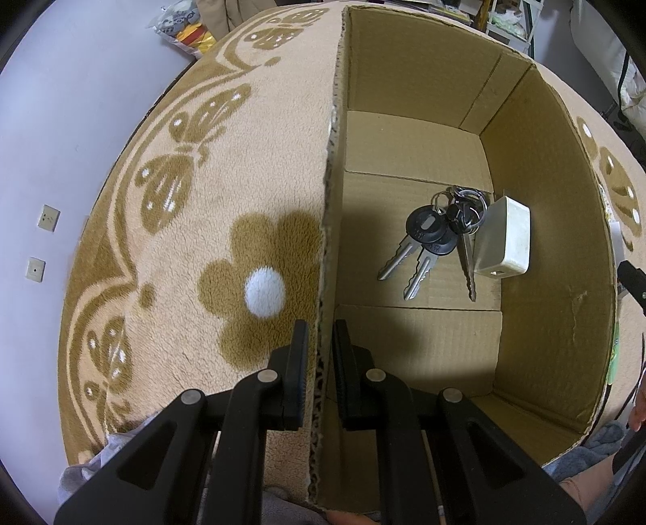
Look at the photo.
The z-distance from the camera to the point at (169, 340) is 17.3 cm.
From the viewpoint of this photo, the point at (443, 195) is 17.3 cm away.
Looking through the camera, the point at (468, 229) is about 15.2 cm away.
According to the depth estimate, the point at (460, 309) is 15.9 cm from the camera.
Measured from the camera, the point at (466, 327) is 15.6 cm away.
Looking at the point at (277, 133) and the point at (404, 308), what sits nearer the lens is the point at (404, 308).
